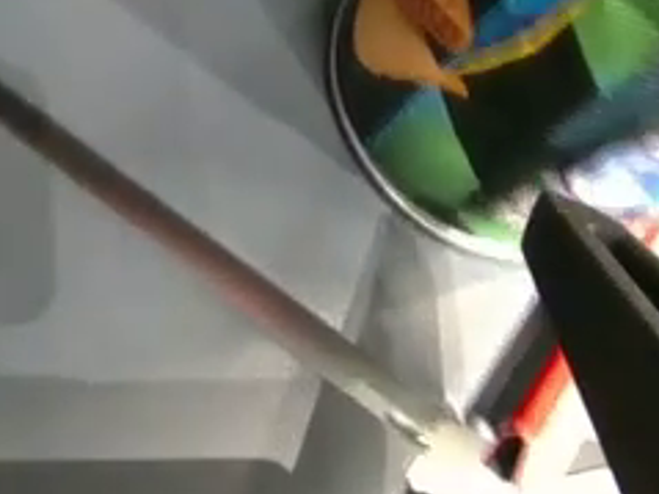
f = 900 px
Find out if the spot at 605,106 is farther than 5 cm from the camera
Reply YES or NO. YES
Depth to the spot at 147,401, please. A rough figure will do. 14 cm
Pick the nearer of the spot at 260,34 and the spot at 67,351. the spot at 67,351
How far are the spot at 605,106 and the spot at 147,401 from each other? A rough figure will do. 8 cm
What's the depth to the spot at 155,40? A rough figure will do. 16 cm
